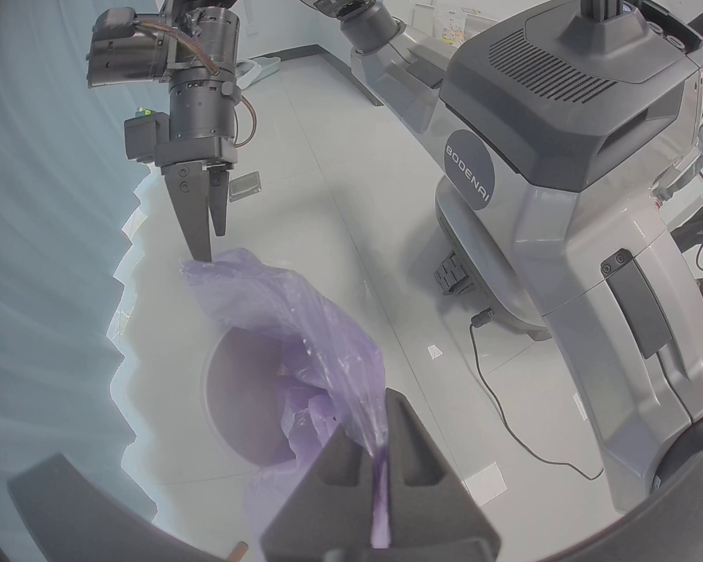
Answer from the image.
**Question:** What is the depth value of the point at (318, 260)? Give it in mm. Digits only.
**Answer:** 621

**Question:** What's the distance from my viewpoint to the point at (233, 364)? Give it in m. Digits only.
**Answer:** 0.309

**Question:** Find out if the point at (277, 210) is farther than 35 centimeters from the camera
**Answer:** Yes

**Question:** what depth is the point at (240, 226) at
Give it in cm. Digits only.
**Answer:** 69.1

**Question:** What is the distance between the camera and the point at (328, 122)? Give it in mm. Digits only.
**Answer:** 879

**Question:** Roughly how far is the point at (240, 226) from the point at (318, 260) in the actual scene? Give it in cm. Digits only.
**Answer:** 29.6

